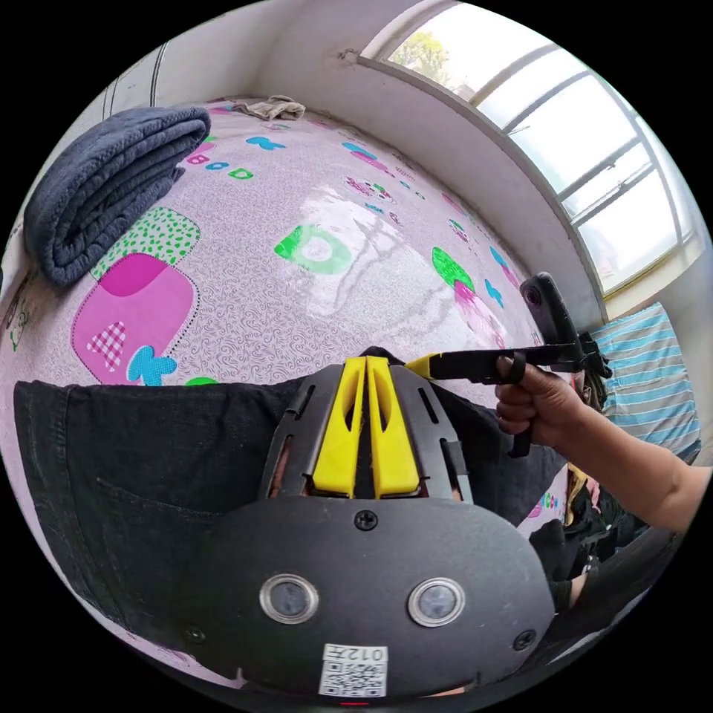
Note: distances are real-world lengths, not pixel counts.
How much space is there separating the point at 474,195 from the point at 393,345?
1221 mm

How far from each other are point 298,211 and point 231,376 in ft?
0.79

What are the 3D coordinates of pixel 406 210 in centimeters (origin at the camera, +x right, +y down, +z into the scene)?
(11.3, -35.2, 40.6)

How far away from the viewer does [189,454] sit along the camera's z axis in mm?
99

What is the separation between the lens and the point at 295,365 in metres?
0.17

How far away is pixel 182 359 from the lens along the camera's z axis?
0.421ft

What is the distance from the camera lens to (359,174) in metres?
0.39

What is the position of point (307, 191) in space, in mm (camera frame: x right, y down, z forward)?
(-83, -276, 268)

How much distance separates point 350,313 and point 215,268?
147 mm

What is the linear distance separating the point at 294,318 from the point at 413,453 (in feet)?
0.52

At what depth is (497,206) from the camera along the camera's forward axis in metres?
0.81

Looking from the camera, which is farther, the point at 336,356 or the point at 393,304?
the point at 393,304

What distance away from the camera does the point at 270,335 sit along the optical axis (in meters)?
0.17

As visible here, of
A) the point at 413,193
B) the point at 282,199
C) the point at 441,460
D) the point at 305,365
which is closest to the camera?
the point at 441,460

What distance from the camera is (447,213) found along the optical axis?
1.886 ft

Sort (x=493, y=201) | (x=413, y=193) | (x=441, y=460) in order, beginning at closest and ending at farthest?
(x=441, y=460)
(x=413, y=193)
(x=493, y=201)

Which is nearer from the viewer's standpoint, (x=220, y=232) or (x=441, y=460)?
(x=441, y=460)

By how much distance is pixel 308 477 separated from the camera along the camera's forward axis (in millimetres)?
63

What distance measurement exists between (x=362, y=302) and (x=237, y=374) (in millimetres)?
150

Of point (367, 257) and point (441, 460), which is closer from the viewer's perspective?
point (441, 460)

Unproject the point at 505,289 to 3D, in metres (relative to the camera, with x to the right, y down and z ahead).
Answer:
(0.477, -0.233, 0.554)

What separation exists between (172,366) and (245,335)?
6.6cm

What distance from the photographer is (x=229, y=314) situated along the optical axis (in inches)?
6.21
